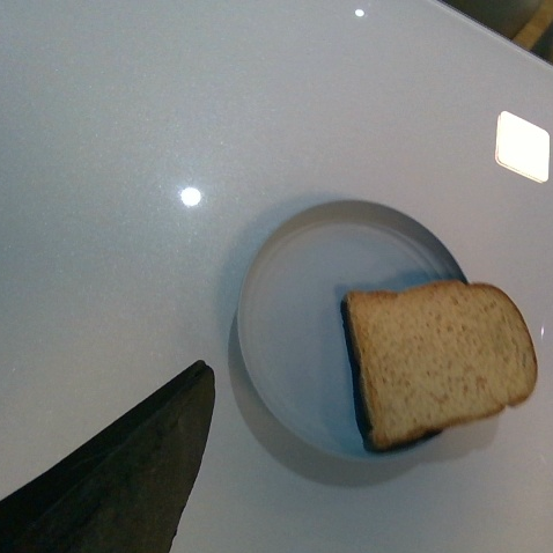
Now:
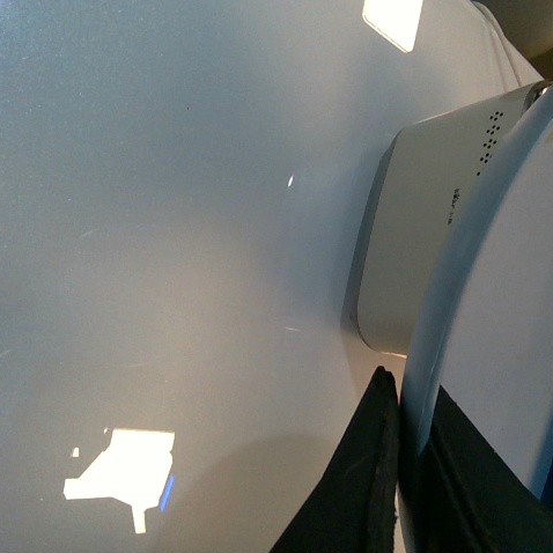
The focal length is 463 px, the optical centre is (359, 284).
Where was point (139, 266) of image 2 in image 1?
[512, 417]
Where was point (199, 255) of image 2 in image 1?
[549, 403]
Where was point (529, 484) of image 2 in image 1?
moved
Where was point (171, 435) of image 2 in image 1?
out of view
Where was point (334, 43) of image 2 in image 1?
out of view
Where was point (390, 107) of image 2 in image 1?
out of view
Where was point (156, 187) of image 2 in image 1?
hidden
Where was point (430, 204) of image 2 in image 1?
out of view
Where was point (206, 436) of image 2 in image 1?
out of view
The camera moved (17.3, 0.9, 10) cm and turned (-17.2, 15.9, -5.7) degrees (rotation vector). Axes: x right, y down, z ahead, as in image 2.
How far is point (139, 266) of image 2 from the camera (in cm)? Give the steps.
Match in image 1: (512, 417)
Lens distortion: small
With the camera's turn undone = (512, 417) rotated by (17.2, -15.9, 5.7) degrees = (368, 278)
Disparity in x = 368 - 139 = 229 px
Pixels from centre = 368 - 359 = 9 px
Depth = (focal length * move right - pixels from centre * move ahead) / disparity = (463 * 17.3 - 9 * 10) / 229 = (8009.9 - 90) / 229 = 7919.9 / 229 = 34.6 cm
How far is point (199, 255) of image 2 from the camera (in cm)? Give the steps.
Match in image 1: (549, 403)
Lens distortion: small
With the camera's turn undone = (549, 403) rotated by (17.2, -15.9, 5.7) degrees = (402, 268)
Disparity in x = 402 - 199 = 203 px
Pixels from centre = 402 - 359 = 43 px
Depth = (focal length * move right - pixels from centre * move ahead) / disparity = (463 * 17.3 - 43 * 10) / 203 = (8009.9 - 430) / 203 = 7579.9 / 203 = 37.3 cm
